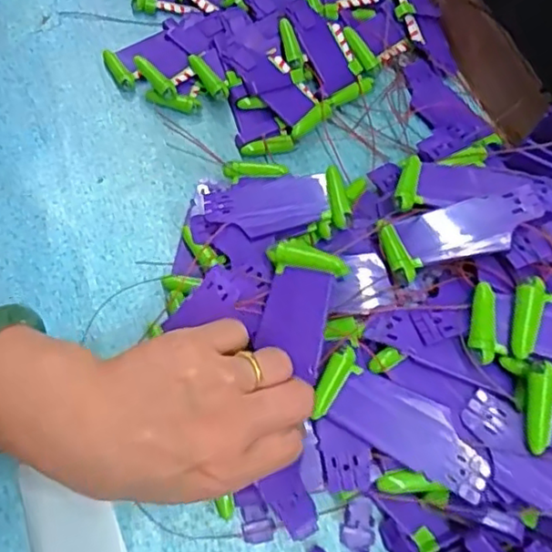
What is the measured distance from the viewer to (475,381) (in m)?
0.366

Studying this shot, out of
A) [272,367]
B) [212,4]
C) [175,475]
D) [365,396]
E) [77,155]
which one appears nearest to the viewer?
[175,475]

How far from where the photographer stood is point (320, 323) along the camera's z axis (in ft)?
1.172

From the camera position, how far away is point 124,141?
43.1cm

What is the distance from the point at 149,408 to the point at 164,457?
22 mm

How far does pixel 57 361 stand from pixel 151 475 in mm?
69

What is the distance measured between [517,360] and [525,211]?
0.281 feet

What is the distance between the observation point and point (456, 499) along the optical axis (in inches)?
13.86

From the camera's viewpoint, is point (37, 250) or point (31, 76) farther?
point (31, 76)

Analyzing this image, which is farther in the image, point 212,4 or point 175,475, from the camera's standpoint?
point 212,4

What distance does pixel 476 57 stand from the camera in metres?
0.480

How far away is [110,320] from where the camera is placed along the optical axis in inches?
15.27

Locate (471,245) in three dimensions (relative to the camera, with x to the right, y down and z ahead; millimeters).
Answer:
(107, -21, 371)

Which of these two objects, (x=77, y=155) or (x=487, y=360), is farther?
(x=77, y=155)

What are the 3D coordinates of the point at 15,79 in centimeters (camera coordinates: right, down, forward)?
(-21.2, -15.9, 43.7)

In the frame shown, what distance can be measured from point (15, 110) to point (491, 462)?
1.268 ft

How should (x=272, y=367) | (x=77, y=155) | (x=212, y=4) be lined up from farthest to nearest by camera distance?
1. (x=212, y=4)
2. (x=77, y=155)
3. (x=272, y=367)

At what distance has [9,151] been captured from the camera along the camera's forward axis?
414mm

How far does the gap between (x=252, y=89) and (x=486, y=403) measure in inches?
9.60

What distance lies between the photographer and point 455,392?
36.5cm

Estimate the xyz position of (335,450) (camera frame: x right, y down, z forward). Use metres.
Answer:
(0.028, 0.091, 0.357)

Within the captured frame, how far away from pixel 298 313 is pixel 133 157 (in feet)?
0.569

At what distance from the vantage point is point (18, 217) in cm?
39.4
